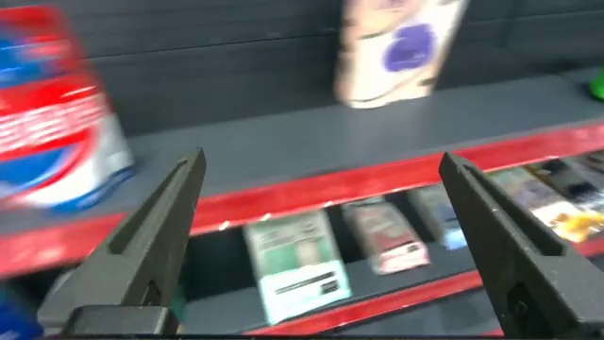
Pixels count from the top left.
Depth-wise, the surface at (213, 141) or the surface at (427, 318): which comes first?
the surface at (213, 141)
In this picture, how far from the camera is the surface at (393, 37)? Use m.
about 0.398 m
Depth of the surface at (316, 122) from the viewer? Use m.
about 0.446 m
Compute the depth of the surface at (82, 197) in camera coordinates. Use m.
about 0.322 m
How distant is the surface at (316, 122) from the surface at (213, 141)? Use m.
about 0.146 m
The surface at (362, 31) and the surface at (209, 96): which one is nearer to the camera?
the surface at (362, 31)
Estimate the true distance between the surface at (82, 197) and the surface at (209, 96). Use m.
about 0.256 m
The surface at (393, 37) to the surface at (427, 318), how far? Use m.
about 0.934 m
